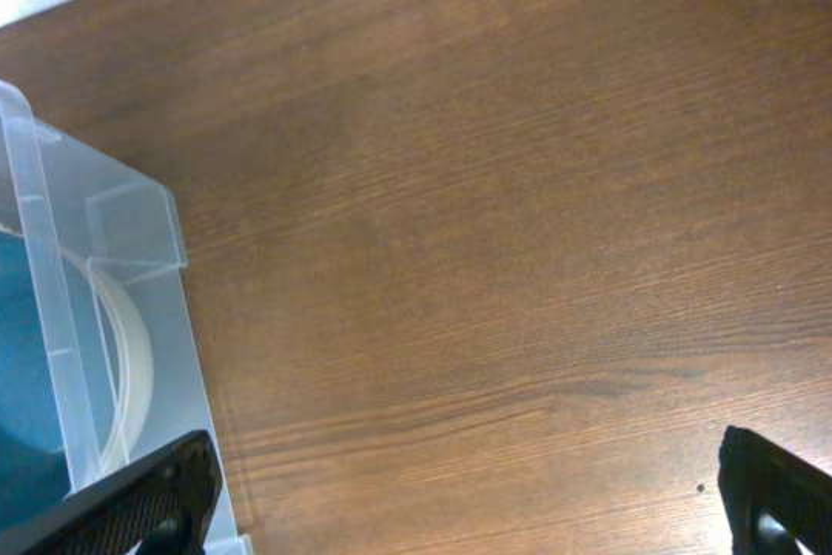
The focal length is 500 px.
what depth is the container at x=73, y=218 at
11.4 in.
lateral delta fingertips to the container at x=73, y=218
Left: 8.9 in.
